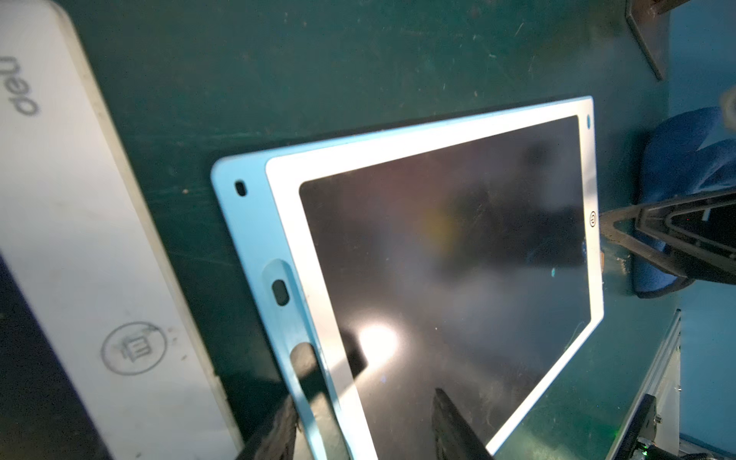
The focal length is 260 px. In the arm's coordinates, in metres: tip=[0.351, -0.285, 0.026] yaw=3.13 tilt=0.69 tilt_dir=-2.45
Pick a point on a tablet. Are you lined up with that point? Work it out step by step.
Tablet: at (415, 240)
Spot straight below the gripper: (350, 382)
Offset right in the picture ≈ 0.033 m
Offset up in the picture ≈ 0.052 m
Picture right, in the arm's axes = (cos(yaw), sin(yaw)) = (cos(3.13), sin(3.13)) = (-1.000, 0.012)
Picture up, in the arm's axes = (-sin(yaw), cos(yaw)) = (-0.012, -1.000)
Move = offset right × picture right + offset up × picture up = 0.033 × (-1.000, 0.012) + 0.052 × (-0.012, -1.000) = (-0.034, -0.052) m
Target = tip + move = (0.351, -0.285) + (-0.034, -0.052) = (0.317, -0.337) m
Distance to move = √((-0.034)² + (-0.052)²) = 0.062 m
Lined up (within 0.02 m)? 0.062 ≥ 0.02, so no
